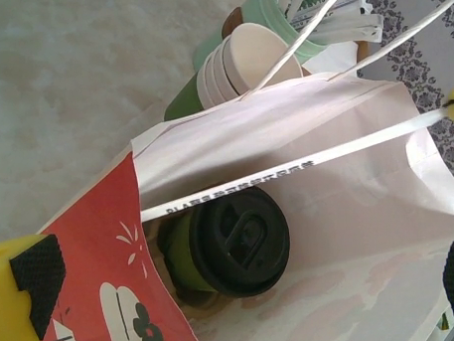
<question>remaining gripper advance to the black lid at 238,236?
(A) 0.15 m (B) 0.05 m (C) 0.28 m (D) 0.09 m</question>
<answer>(A)</answer>
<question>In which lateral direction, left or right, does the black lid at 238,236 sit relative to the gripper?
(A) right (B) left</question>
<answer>(B)</answer>
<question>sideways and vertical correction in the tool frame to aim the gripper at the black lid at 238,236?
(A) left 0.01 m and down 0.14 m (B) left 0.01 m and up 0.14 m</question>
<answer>(A)</answer>
